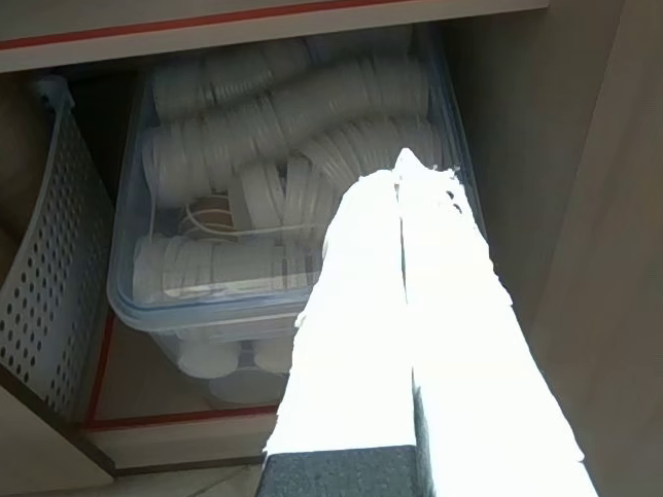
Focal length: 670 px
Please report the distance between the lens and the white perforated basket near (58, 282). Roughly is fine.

About 0.67m from the camera.

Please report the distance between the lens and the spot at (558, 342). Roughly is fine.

About 0.45m from the camera.

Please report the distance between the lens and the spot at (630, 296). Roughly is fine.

About 0.32m from the camera.

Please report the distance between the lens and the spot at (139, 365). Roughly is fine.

About 0.73m from the camera.

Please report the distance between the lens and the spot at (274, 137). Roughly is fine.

About 0.61m from the camera.

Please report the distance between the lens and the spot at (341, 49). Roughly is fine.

About 0.67m from the camera.

